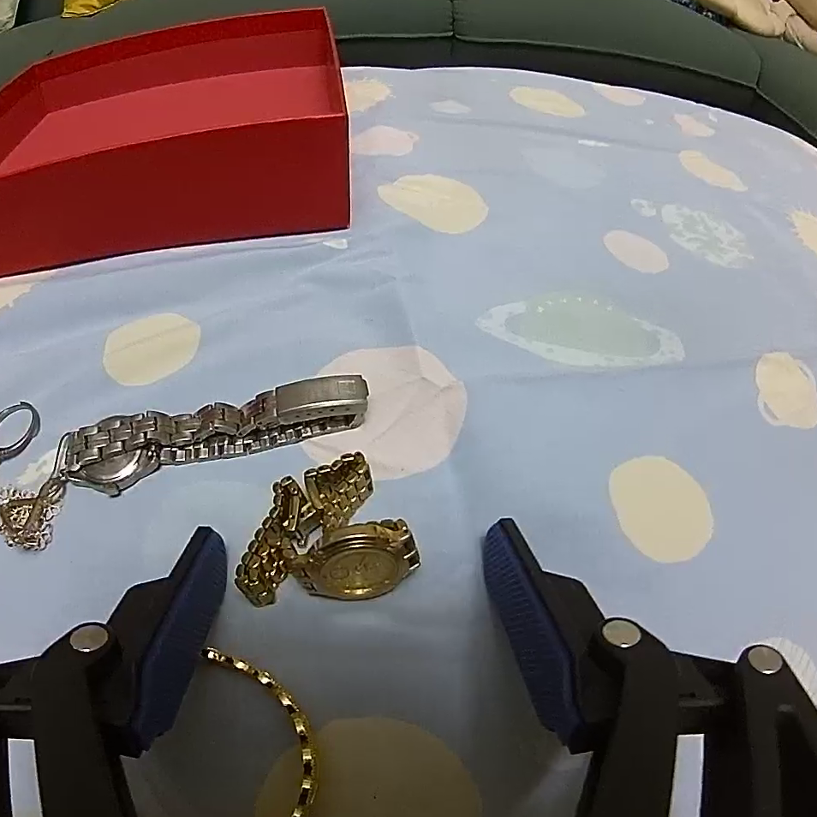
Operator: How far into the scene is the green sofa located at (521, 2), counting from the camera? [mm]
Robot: 689
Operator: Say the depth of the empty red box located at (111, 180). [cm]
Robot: 17.2
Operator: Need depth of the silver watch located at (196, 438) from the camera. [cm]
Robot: 14.3
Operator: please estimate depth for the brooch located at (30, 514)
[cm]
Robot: 12.9
